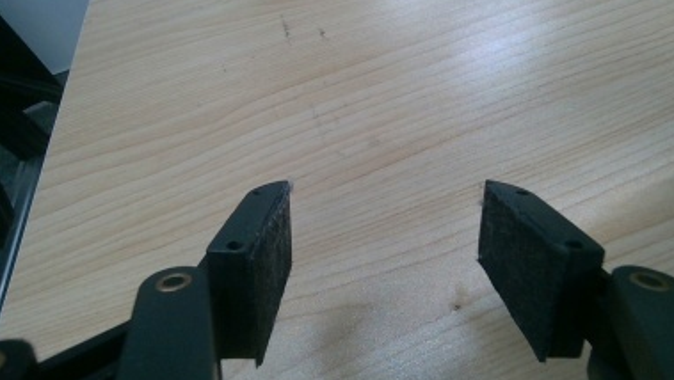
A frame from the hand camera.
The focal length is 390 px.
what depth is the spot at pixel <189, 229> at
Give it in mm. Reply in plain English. The distance from the camera to the spot at pixel <189, 229> is 167mm.
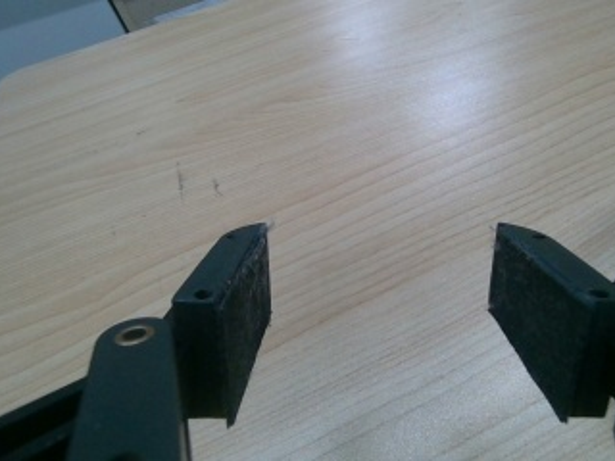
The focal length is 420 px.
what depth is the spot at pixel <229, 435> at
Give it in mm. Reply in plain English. The distance from the camera to the spot at pixel <229, 435> is 159mm.
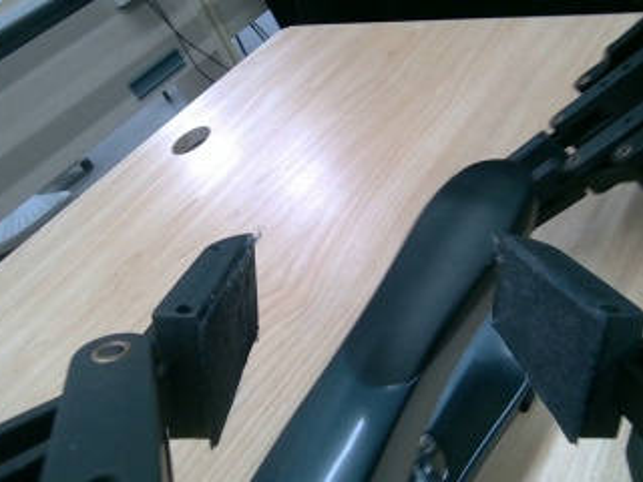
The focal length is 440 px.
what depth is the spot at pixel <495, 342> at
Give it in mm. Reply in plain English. The distance from the camera to the spot at pixel <495, 342> is 203mm.
